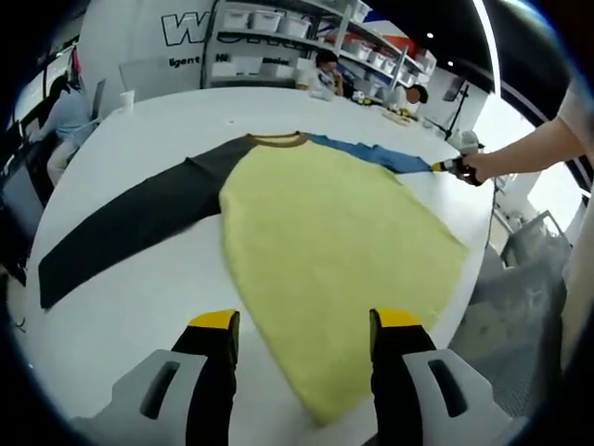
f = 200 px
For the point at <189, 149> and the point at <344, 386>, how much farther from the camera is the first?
18.5 centimetres
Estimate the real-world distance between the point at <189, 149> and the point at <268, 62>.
267.5 centimetres
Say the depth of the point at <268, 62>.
201.0 centimetres
